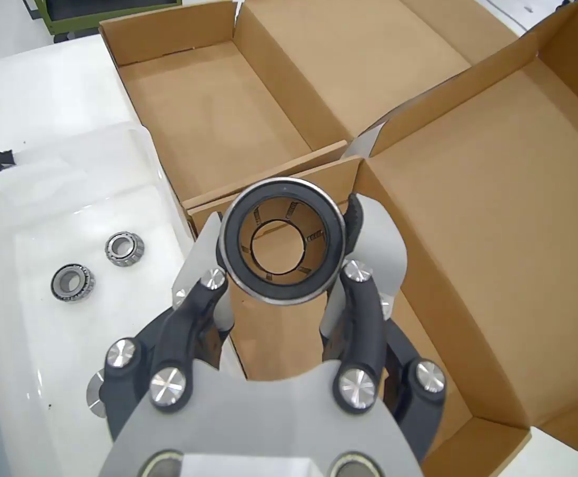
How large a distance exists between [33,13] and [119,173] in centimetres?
177.6

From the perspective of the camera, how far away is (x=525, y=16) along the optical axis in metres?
2.235

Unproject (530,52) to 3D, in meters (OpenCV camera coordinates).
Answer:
(0.230, -0.173, 0.209)

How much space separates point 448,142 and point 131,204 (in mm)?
360

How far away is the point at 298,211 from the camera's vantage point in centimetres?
10.7

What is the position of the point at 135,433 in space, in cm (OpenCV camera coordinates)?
(-3.3, 4.2, 5.3)

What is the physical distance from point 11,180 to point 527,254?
1.567 feet

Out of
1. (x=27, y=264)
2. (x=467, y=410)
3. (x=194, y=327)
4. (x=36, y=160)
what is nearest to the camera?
(x=194, y=327)

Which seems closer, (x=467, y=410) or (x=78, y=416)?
(x=78, y=416)

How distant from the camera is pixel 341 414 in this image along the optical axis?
0.191 feet

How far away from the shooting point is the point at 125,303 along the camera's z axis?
258 millimetres

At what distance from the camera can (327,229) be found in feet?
0.328

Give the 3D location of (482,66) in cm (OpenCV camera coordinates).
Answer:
(17.5, -15.3, 20.8)

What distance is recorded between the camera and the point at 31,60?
32.2 centimetres

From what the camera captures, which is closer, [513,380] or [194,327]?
[194,327]

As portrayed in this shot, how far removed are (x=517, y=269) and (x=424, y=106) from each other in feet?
0.571

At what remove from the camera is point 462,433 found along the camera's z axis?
268mm

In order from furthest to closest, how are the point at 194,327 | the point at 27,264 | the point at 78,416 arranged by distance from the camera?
the point at 27,264 > the point at 78,416 > the point at 194,327

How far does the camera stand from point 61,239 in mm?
262

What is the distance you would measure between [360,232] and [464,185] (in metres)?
0.216

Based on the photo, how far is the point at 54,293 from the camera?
0.233 m

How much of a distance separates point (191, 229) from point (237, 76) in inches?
11.25

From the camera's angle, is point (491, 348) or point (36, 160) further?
point (491, 348)
